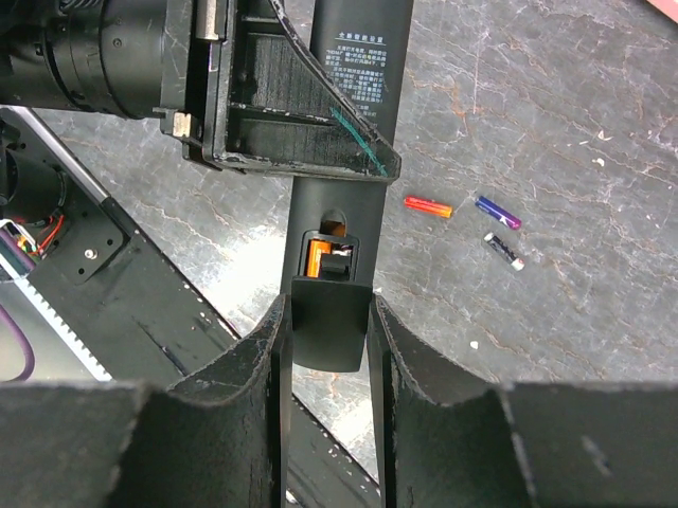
(1) How far off is point (670, 232) from whoever took this picture? A rough figure will do.
Solution: 0.37 m
(2) Tell me how far it is between point (564, 36) and point (670, 232). A rough figure will do.
Solution: 0.21 m
(3) Compute the depth of point (564, 36) in camera coordinates. A rough figure will do.
Solution: 0.39 m
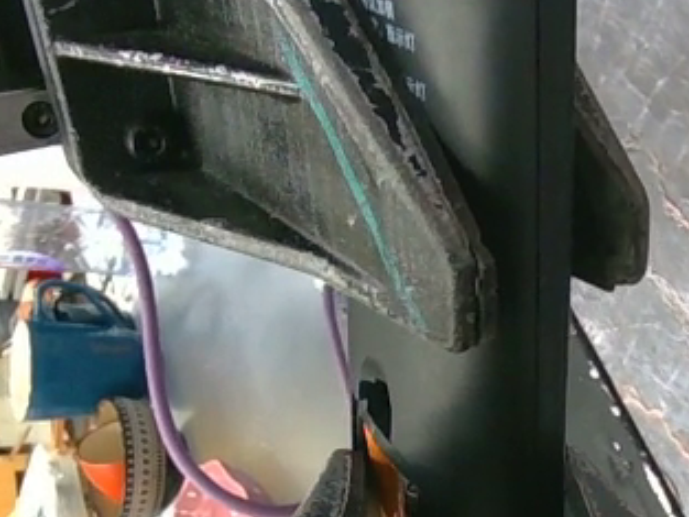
(4) How far off is point (469, 392) from whoever took this picture? A rough figure will do.
Solution: 0.10 m
(5) Tell me how far it is between point (355, 60) and point (93, 284). A rough figure will do.
Solution: 0.83 m
(6) Compute the depth of point (93, 284) in camera coordinates. A rough figure will do.
Solution: 0.89 m
